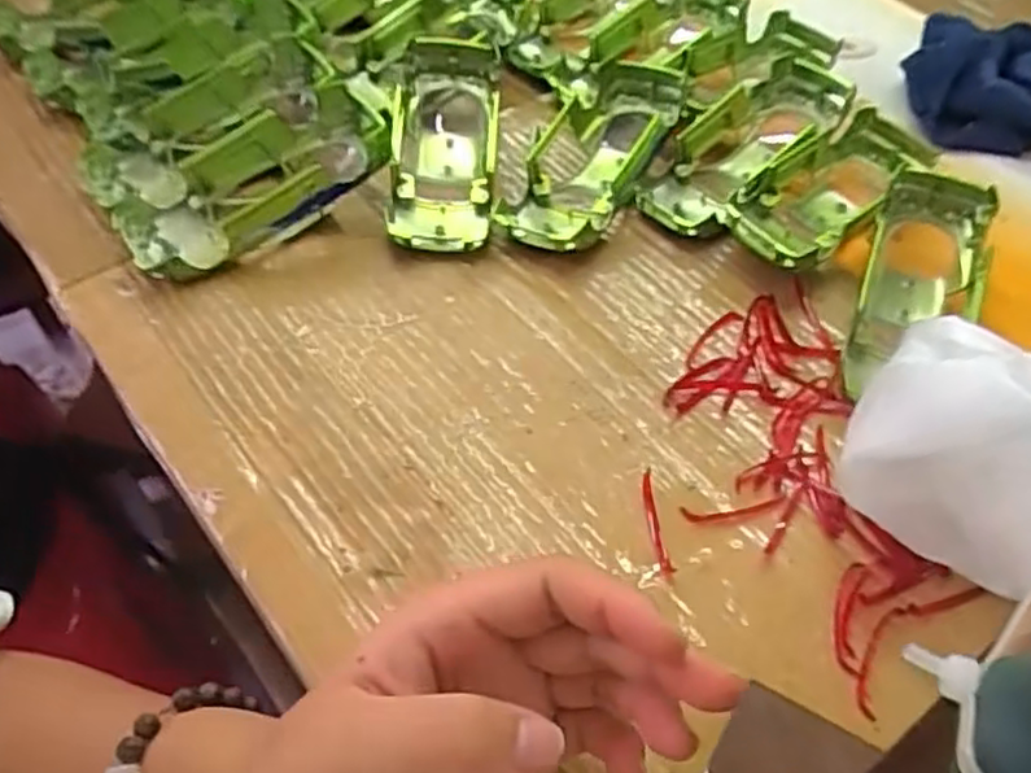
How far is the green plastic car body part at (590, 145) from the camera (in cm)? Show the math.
Opposite edges: (645, 62), (536, 249)
True size ≈ 11.6 cm
Size in pixels = √((645 − 536)² + (249 − 62)²) = 216 px
Focal length ≈ 870 px
Distance = focal length × true size ÷ size in pixels = 870 × 11.6 ÷ 216 = 46.7 cm
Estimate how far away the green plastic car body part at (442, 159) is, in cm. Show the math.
Opposite edges: (450, 38), (438, 253)
True size ≈ 11.7 cm
Size in pixels = √((450 − 438)² + (253 − 38)²) = 215 px
Distance = focal length × true size ÷ size in pixels = 870 × 11.7 ÷ 215 = 47.3 cm
